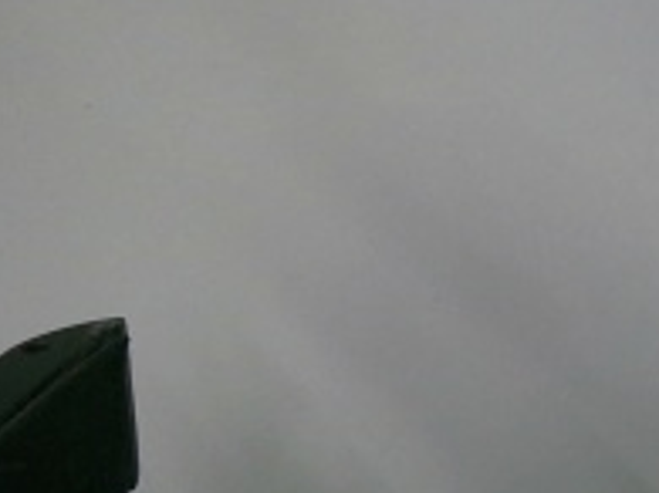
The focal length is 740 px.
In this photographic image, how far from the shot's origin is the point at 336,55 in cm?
18.7

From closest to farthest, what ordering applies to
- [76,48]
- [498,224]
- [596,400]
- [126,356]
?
[126,356]
[596,400]
[498,224]
[76,48]

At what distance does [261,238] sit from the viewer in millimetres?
157

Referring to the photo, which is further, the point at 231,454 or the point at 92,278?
the point at 92,278

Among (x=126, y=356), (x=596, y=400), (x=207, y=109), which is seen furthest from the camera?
(x=207, y=109)

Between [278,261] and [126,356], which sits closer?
[126,356]

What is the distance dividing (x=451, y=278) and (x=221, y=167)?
0.060 meters

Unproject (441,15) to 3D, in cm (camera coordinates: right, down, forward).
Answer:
(2.9, -5.9, 19.0)

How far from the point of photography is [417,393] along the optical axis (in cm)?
13.0

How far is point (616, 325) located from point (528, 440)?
0.029m

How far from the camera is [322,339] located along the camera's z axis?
0.140 meters

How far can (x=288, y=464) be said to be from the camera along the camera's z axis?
0.126 metres

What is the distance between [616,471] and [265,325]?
0.229ft

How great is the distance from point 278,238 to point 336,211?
1.3cm

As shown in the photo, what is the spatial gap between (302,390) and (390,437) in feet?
0.062

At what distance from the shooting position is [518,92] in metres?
0.170

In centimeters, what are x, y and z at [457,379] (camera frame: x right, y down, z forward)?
(2.3, 2.4, 13.0)

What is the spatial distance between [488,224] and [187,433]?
7.1 cm

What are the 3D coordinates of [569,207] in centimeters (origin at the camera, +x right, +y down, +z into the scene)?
(5.0, -0.8, 14.9)

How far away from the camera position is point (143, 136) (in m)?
0.180

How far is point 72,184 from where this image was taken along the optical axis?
0.174 m

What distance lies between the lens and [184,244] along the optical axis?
0.522 feet

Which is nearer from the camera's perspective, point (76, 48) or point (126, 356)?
point (126, 356)
